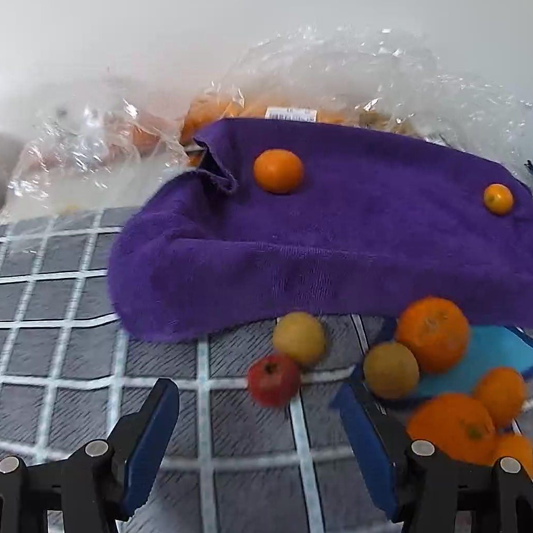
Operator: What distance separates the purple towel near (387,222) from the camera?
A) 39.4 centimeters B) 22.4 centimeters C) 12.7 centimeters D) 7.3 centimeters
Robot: B) 22.4 centimeters
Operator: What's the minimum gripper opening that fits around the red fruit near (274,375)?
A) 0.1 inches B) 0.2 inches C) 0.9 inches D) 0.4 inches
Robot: C) 0.9 inches
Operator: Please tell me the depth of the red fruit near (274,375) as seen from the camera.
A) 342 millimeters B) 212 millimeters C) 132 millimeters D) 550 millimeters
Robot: C) 132 millimeters
